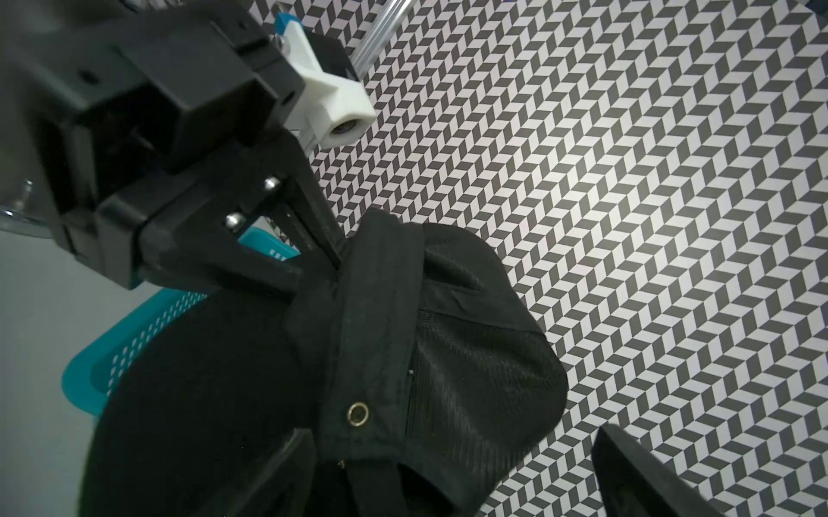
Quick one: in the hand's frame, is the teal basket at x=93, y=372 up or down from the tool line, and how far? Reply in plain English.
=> Move the gripper 10.3 centimetres down.
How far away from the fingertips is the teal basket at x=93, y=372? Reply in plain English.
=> It's 34.2 centimetres.
